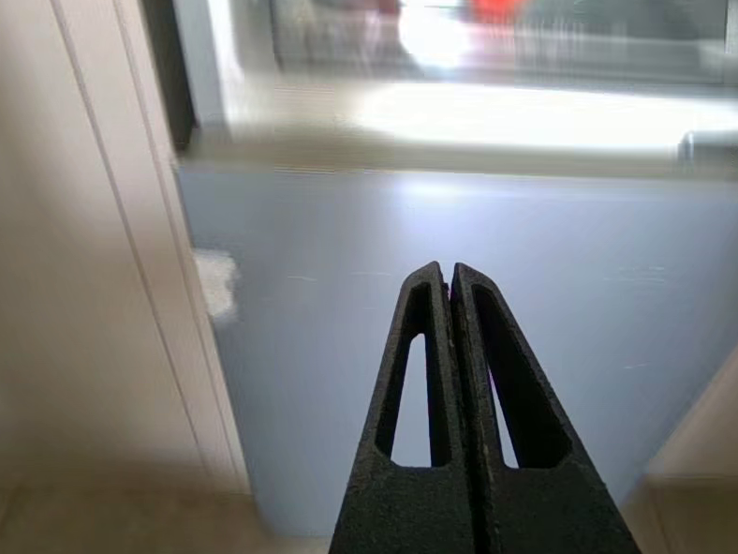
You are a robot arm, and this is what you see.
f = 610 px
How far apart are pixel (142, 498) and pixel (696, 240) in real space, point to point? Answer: Around 104.0 cm
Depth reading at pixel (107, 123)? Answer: Around 60.6 cm
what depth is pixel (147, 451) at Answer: Around 103.4 cm
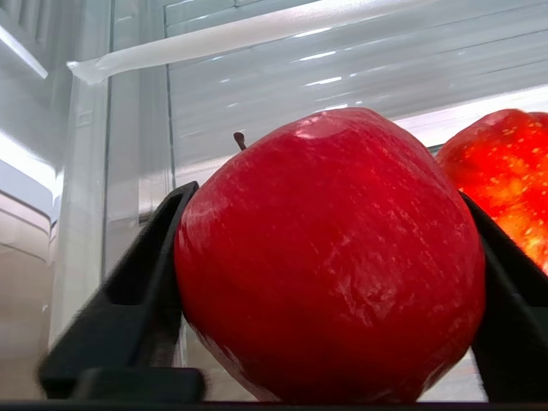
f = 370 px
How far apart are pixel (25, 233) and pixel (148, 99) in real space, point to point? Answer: Around 21.1 cm
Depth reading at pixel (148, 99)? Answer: Around 26.4 cm
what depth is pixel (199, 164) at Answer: Around 26.6 cm
